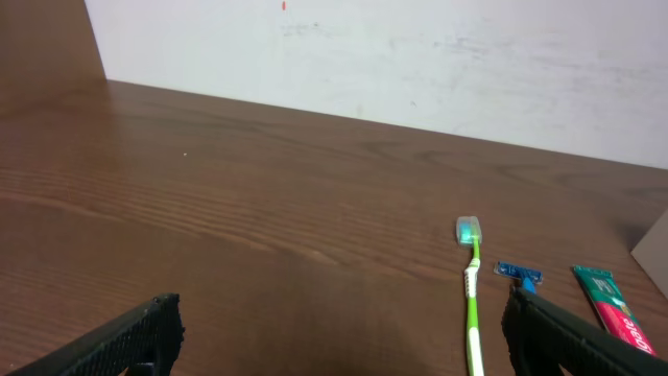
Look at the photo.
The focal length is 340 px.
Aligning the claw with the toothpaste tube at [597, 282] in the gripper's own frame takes 9.6 inches to the right and 5.7 inches down.
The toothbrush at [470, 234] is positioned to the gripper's right.
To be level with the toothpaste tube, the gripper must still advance 6.8 inches.
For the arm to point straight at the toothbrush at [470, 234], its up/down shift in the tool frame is 5.0 inches down.
